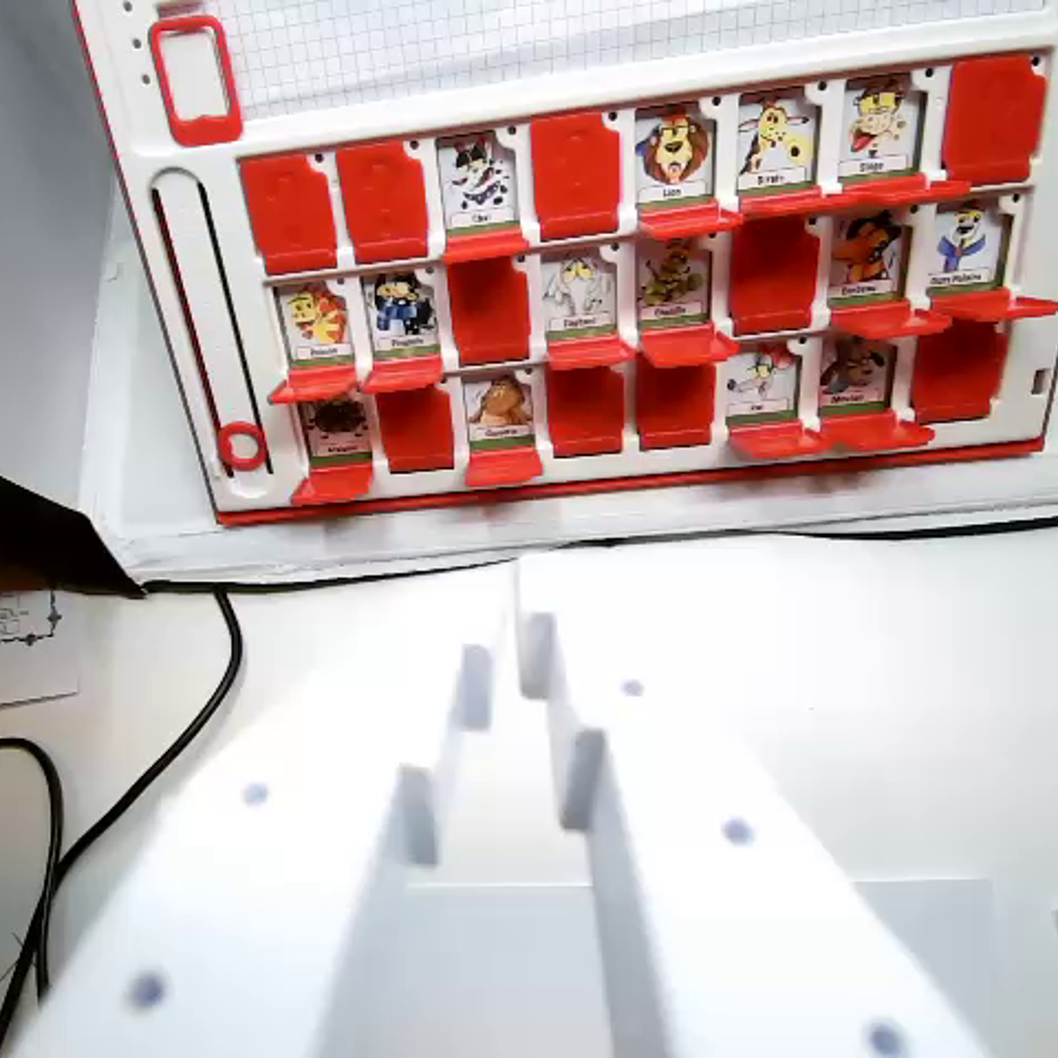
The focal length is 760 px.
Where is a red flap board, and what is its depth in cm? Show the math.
Position in the image: (285, 192)
Edges: (251, 219), (332, 207)
Size in pixels = √((332 - 251)² + (219 - 207)²) = 82 px
Actual size ≈ 2.8 cm
Distance from the camera = focal length × actual size / size in pixels = 760 × 2.8 / 82 = 26.0 cm
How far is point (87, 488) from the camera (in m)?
0.338
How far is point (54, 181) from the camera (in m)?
0.341
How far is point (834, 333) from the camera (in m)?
0.270
